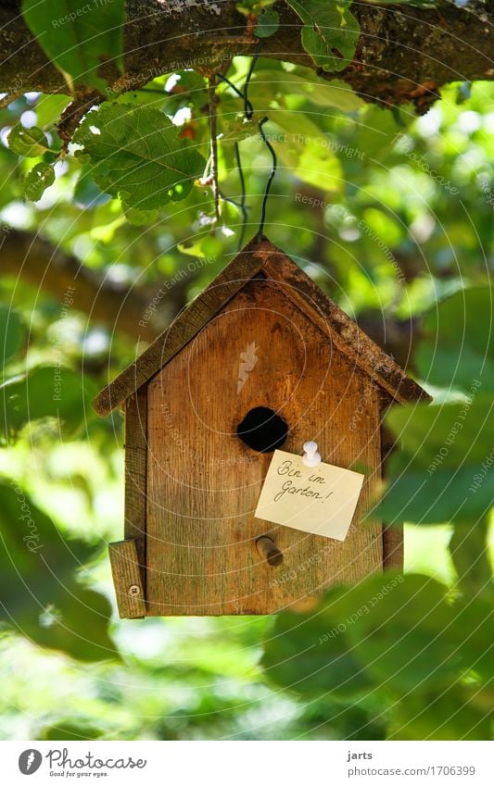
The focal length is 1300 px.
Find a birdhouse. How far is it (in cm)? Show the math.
Pixel: (231, 444)
Edges: (206, 614), (297, 267)
Span in pixels = sqrt((297 - 206)^2 + (614 - 267)^2) = 359 px
Actual span ≈ 21.6 cm
Distance = focal length * actual span / span in pixels = 1300 * 21.6 / 359 = 78.2 cm
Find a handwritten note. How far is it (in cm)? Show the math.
Pixel: (310, 496)
Edges: (263, 485), (356, 506)
Span in pixels = sqrt((356 - 263)^2 + (506 - 485)^2) = 95 px
Actual span ≈ 5.8 cm
Distance = focal length * actual span / span in pixels = 1300 * 5.8 / 95 = 79.4 cm
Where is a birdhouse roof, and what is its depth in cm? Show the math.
Pixel: (294, 293)
Edges: (96, 396), (391, 357)
Span in pixels = sqrt((391 - 96)^2 + (396 - 357)^2) = 298 px
Actual span ≈ 17.5 cm
Distance = focal length * actual span / span in pixels = 1300 * 17.5 / 298 = 76.3 cm
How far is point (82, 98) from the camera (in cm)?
73.0
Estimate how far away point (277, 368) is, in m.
0.79
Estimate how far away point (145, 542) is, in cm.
78.1
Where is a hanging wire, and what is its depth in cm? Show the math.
Pixel: (236, 149)
Edges: (259, 40), (259, 240)
Span in pixels = 240 - 40 = 200 px
Actual span ≈ 12.8 cm
Distance = focal length * actual span / span in pixels = 1300 * 12.8 / 200 = 83.2 cm
